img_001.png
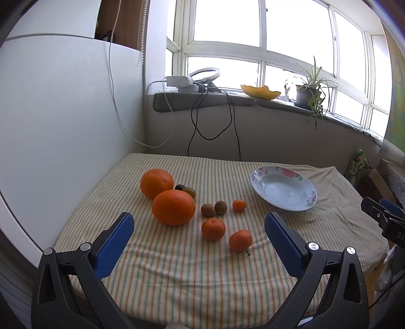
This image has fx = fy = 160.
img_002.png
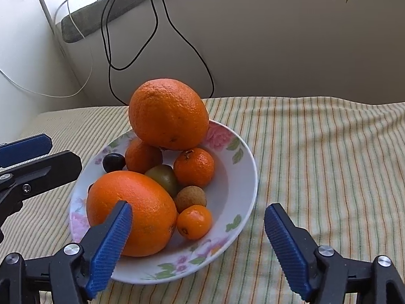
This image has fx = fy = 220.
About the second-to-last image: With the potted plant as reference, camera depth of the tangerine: closer.
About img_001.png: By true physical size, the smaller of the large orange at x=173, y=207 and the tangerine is the tangerine.
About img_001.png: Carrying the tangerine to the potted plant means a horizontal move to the right in the frame.
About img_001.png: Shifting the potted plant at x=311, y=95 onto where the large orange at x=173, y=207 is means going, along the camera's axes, 51.9 cm to the left, 37.4 cm down and 23.9 cm back.
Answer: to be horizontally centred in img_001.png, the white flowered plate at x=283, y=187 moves left.
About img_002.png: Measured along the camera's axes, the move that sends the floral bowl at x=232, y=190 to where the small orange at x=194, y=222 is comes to 3.1 cm to the left, 1.7 cm down and 2.6 cm back.
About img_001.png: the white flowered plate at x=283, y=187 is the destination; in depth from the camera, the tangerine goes farther
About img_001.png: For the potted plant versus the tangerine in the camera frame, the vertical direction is up.
